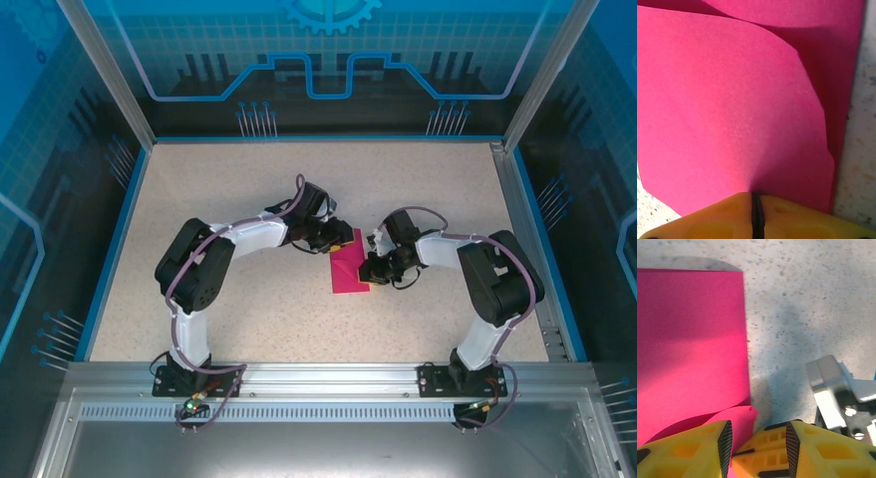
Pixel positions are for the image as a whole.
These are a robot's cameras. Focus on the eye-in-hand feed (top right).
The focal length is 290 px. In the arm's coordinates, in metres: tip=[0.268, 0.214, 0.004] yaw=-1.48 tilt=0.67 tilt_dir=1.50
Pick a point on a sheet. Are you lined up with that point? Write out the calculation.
Sheet: pixel (739, 128)
Going straight down, the gripper lands at: (759, 207)
Error right in the picture ≈ -0.008 m
Error up in the picture ≈ 0.027 m
Picture right, in the arm's axes = (cos(yaw), sin(yaw)) = (cos(-1.48), sin(-1.48)) = (0.091, -0.996)
Picture up, in the arm's axes = (-sin(yaw), cos(yaw)) = (0.996, 0.091)
Move = error right × picture right + error up × picture up = -0.008 × (0.091, -0.996) + 0.027 × (0.996, 0.091) = (0.026, 0.010) m
New position = tip + move = (0.268, 0.214) + (0.026, 0.010) = (0.294, 0.224) m
Distance to move = √(0.026² + 0.010²) = 0.028 m
Lined up (within 0.02 m)? 0.028 ≥ 0.02, so no
